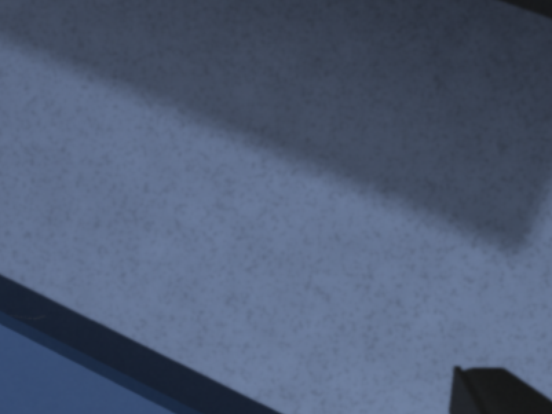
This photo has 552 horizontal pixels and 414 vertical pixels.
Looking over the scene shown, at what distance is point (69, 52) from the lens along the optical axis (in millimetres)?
1153

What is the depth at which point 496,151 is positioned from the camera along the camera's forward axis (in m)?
1.045

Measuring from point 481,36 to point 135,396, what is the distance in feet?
3.156

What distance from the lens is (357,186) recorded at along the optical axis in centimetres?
107.6

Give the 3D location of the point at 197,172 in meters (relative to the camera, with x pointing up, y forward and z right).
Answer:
(0.048, 1.116, -0.109)

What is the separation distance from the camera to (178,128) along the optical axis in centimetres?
112.2

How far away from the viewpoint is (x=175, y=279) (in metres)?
1.121

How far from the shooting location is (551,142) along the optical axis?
1.033 meters

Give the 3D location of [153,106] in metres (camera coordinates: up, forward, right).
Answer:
(0.142, 1.129, -0.173)

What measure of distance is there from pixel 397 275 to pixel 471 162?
17.4 centimetres

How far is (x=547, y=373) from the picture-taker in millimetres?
1031

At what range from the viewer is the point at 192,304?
1.116 metres

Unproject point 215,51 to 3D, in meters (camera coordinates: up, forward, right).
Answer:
(0.215, 1.113, -0.084)

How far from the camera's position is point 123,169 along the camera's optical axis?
3.728ft

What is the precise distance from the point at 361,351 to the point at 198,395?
0.915 m
